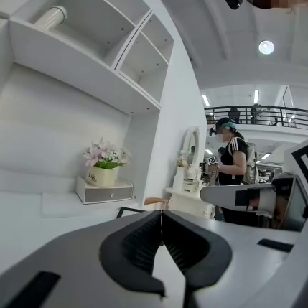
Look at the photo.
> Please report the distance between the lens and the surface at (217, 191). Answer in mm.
130 mm.
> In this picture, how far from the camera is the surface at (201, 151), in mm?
1997 mm.
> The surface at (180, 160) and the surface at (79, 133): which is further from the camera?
The surface at (180, 160).
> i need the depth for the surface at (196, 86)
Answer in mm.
1639 mm.
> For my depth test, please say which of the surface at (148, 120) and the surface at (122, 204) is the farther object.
The surface at (148, 120).
